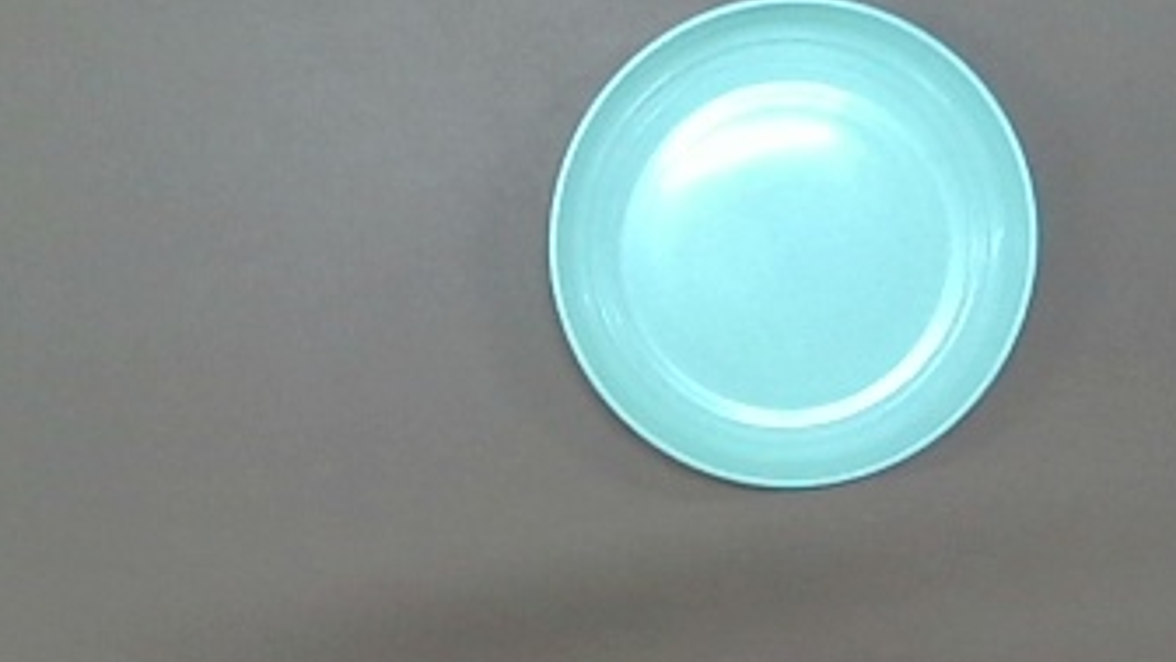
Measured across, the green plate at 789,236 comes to 8 in.
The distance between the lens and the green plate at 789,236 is 22 in.
